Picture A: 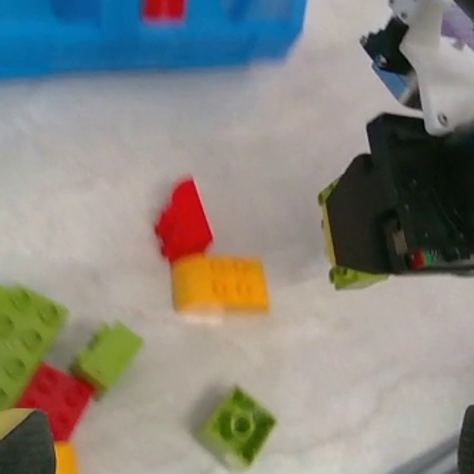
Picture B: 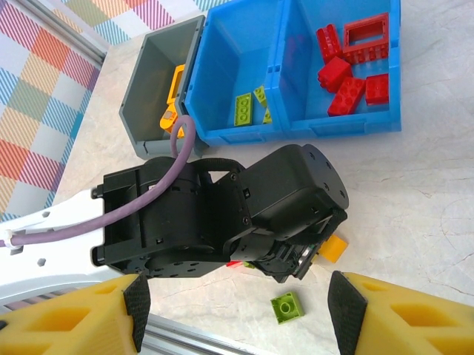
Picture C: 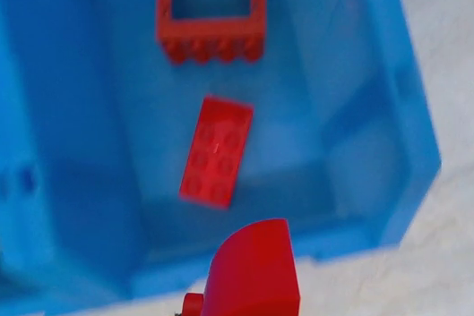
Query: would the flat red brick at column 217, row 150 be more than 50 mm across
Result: No
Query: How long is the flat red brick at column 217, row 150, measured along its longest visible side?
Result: Approximately 65 mm
